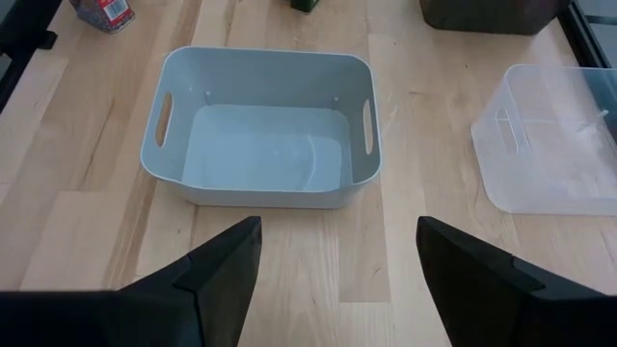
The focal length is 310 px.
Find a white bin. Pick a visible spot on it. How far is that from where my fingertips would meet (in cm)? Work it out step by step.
Where the fingertips would meet: pixel (341, 228), depth ~ 10.9 cm
White bin: pixel (545, 126), depth ~ 38.3 cm
Forward = object depth - fingertip depth = 38.3 - 10.9 = 27.4 cm
Right of the fingertips ~ 28.0 cm
Down from the fingertips ~ -7.9 cm
Straight-line distance = sqrt(forward**2 + right**2 + down**2) = sqrt(27.4**2 + 28.0**2 + (-7.9)**2) = 40.0 cm
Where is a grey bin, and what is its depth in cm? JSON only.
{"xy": [264, 148], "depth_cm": 34.2}
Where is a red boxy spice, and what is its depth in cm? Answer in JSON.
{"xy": [108, 14], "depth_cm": 37.6}
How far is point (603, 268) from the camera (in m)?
0.311
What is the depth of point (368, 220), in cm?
31.6
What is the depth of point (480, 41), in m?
0.440
